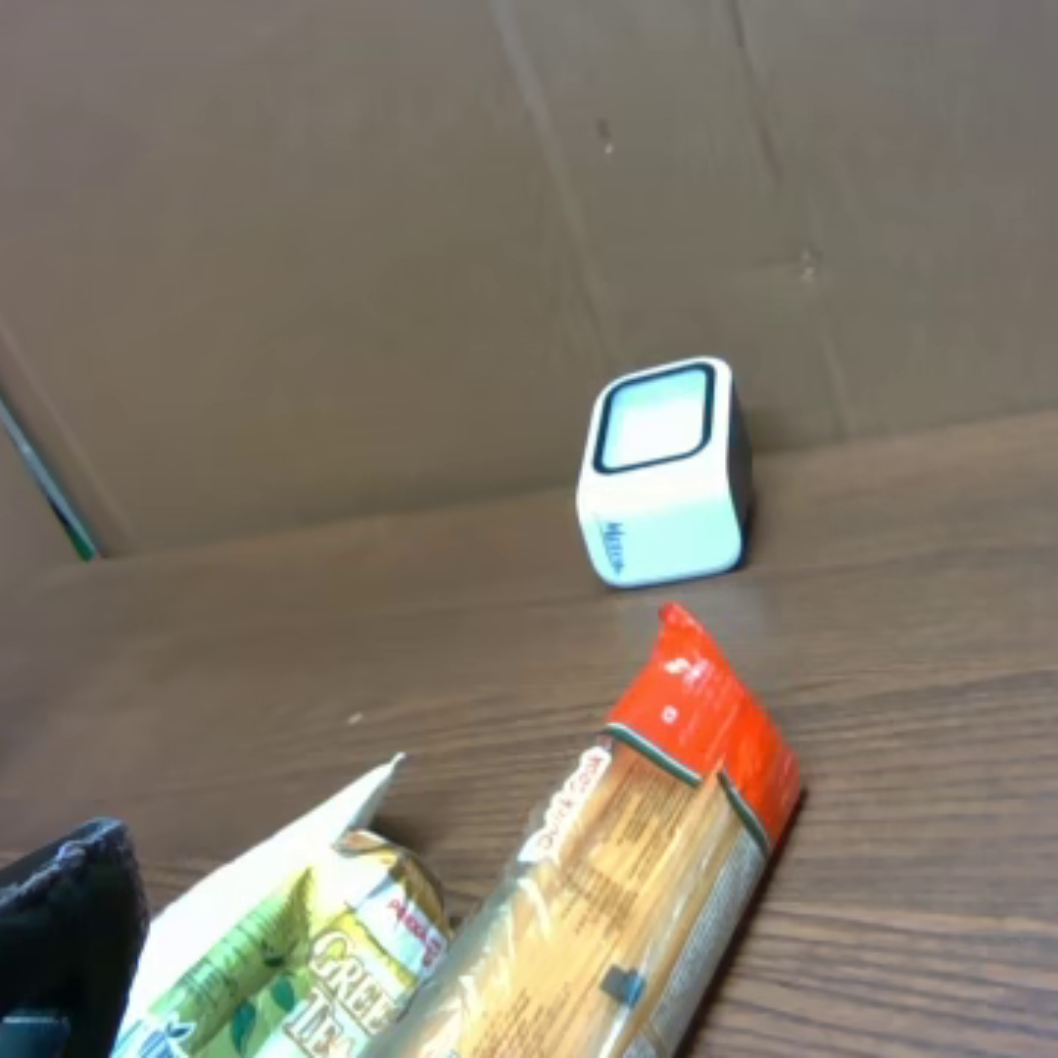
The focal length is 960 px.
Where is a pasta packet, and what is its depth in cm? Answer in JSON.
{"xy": [574, 974], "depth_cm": 26.6}
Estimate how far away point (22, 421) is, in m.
1.001
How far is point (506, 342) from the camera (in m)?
0.708
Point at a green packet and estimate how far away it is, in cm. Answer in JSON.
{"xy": [289, 956], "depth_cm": 31.4}
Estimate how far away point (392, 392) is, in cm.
77.6
